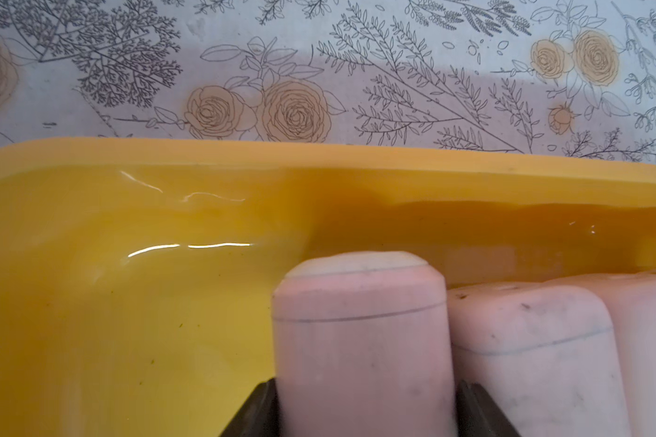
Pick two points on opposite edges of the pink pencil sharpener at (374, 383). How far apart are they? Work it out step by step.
Physical size ≈ 4.9 cm
Edge pixels: (277, 389), (453, 379)
Size in pixels = √((453 − 277)² + (389 − 379)²) = 176 px
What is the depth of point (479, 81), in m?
0.20
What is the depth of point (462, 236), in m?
0.18
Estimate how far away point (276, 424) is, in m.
0.09
